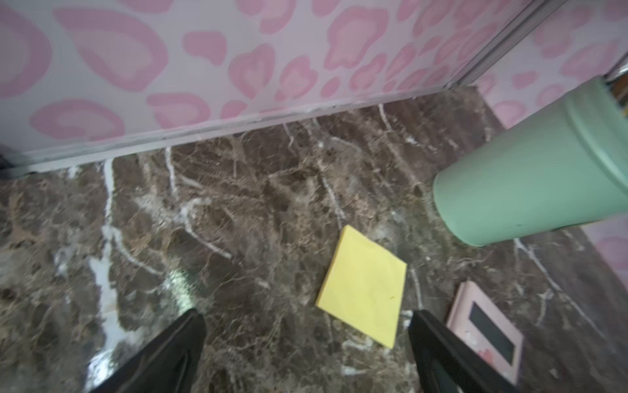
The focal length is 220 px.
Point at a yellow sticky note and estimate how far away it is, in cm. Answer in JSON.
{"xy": [360, 293], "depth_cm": 19.8}
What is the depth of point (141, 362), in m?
0.065
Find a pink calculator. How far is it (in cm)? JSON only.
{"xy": [480, 325], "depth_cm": 21.9}
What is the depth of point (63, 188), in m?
0.159
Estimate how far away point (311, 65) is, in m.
0.272
